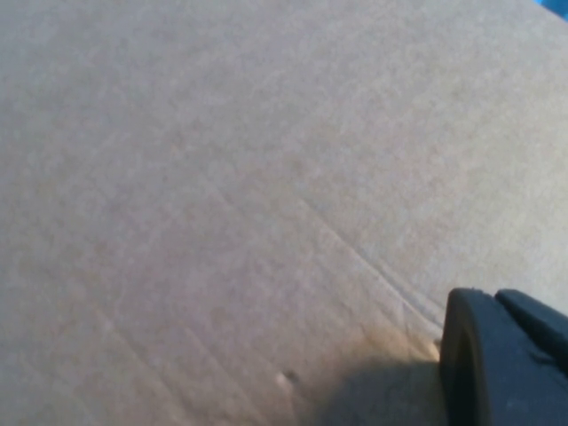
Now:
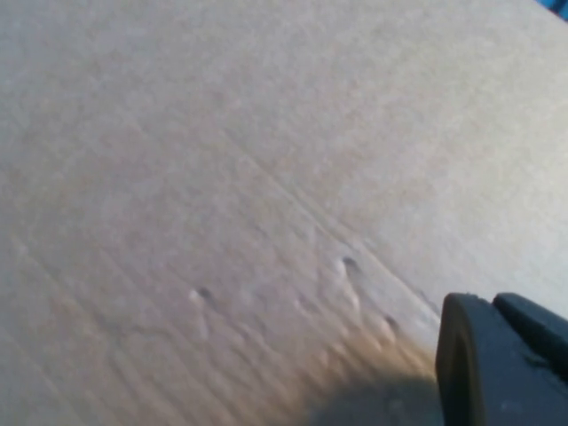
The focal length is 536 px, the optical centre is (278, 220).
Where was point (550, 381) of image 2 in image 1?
on the gripper
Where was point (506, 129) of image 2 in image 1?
out of view
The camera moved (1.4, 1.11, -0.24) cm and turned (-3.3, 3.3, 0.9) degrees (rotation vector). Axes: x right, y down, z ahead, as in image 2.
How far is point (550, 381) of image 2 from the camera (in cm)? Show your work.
Match in image 1: it moves with the camera, so can't triangulate
Estimated depth ~ 8.0 cm
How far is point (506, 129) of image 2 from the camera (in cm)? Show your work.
Match in image 1: out of view, so can't triangulate
Estimated depth ~ 16.6 cm
